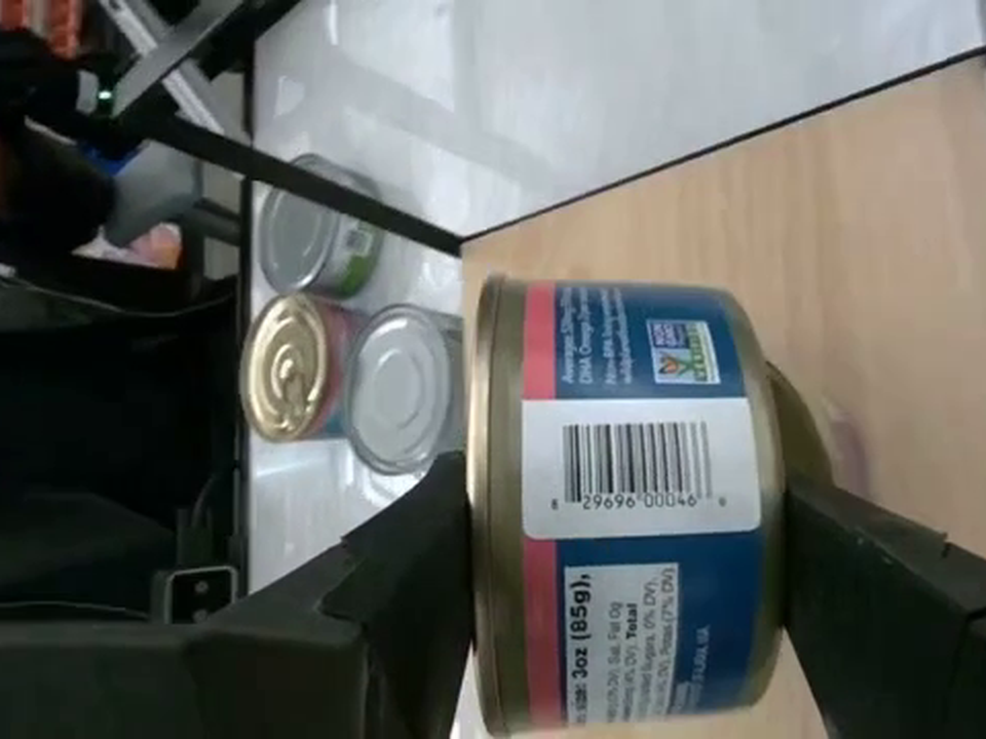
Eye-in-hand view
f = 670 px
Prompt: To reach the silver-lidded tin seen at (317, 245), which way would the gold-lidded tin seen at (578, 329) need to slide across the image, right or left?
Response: left

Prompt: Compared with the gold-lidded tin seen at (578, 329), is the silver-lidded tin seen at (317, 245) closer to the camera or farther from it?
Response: farther

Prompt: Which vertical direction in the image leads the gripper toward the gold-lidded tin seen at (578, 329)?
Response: up

